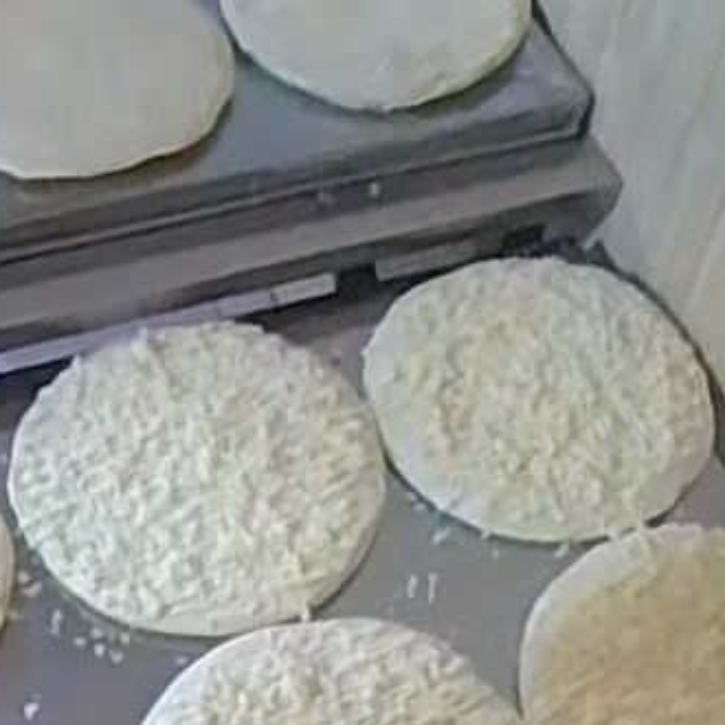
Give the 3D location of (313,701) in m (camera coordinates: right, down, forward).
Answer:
(-0.025, 0.169, 0.666)

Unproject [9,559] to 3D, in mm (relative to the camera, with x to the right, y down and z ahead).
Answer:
(-188, 105, 715)

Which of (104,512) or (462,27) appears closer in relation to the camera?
(104,512)

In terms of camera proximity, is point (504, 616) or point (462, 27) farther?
point (462, 27)

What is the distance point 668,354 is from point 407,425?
0.18m

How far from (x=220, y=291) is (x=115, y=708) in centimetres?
27.7

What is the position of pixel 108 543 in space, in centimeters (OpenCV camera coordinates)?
(-13.6, 9.7, 72.2)

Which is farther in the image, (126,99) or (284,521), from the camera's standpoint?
(126,99)

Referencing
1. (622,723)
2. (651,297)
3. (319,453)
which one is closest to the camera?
(622,723)

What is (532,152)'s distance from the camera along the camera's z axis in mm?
925

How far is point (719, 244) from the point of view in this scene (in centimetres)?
84.3

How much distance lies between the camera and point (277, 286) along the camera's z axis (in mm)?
856

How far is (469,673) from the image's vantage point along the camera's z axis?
0.70 m

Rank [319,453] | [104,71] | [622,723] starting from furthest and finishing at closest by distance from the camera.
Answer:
1. [104,71]
2. [319,453]
3. [622,723]

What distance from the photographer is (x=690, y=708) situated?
680mm

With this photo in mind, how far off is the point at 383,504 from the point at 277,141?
25.0 cm

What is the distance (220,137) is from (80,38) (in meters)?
0.20

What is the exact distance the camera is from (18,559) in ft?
2.35

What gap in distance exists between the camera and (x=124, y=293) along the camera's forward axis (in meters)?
0.83

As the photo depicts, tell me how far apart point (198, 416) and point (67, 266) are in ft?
0.44

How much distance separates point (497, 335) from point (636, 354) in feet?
0.28

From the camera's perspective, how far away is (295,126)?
0.88 meters

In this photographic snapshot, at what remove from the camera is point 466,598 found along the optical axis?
2.440ft
